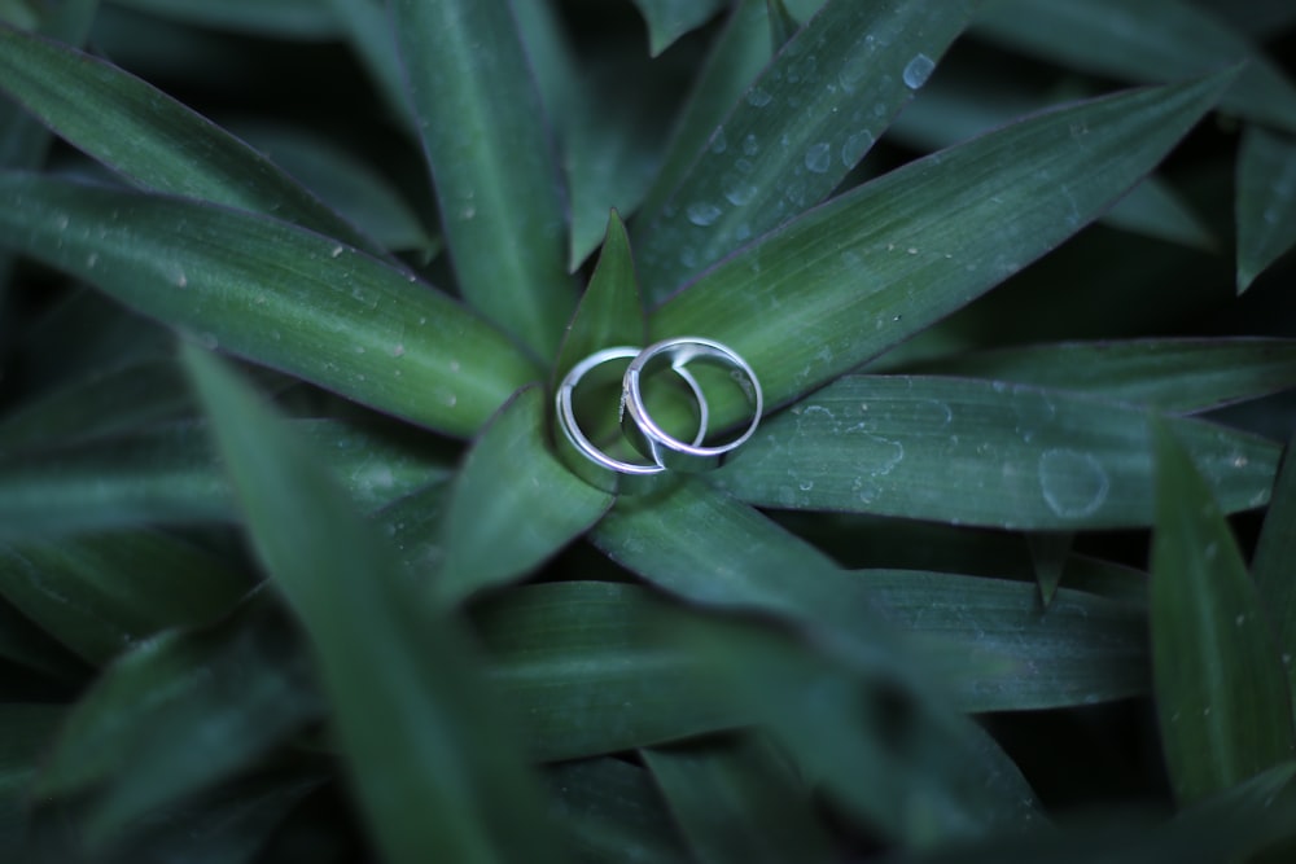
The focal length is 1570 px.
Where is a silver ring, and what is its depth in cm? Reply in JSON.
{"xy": [595, 456], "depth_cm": 21.5}
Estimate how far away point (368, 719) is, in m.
0.170
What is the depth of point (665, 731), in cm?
21.0
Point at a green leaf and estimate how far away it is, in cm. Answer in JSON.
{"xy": [925, 240], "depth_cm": 22.3}
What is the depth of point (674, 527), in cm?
21.7
